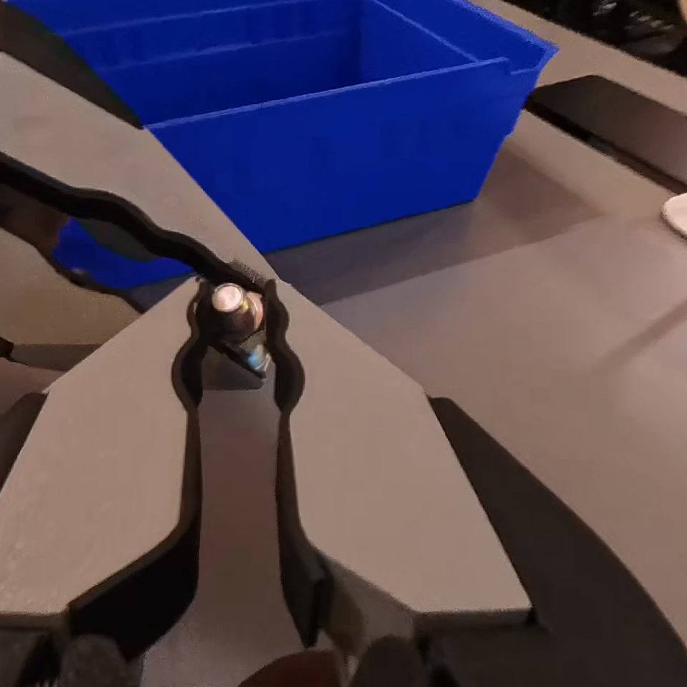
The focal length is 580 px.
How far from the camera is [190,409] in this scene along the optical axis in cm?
9.6

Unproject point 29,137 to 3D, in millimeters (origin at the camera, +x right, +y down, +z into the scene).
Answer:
(-80, -52, 133)

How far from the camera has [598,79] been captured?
1.916ft

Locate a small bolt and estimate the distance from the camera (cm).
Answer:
[234,311], 13.4 cm

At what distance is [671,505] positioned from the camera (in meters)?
0.276

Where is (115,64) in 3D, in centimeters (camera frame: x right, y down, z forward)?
(-17.2, -20.7, 40.5)

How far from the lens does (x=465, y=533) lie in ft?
0.251

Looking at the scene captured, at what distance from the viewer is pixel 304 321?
0.115m

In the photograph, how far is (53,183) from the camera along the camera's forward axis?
5.28 inches

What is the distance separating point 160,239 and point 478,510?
0.105 meters

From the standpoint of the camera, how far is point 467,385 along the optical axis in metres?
0.306

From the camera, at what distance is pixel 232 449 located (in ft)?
0.851

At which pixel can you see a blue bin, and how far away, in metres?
(334, 158), 0.323 metres
